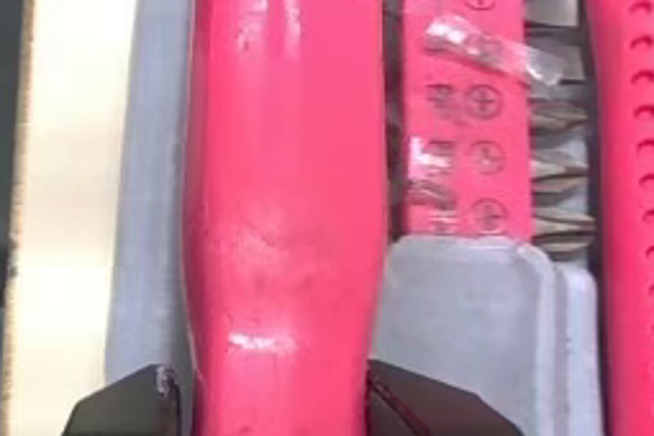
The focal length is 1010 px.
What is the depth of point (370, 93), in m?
0.104
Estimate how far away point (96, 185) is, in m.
0.151
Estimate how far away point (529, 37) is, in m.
0.137
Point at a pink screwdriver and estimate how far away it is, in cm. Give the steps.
Location: (278, 203)
Opposite edges: (193, 360), (368, 360)
Span in the image = 368 - 193 = 175 px
Physical span ≈ 1.6 cm
Depth = focal length * physical span / span in the image = 1010 * 1.6 / 175 = 9.2 cm
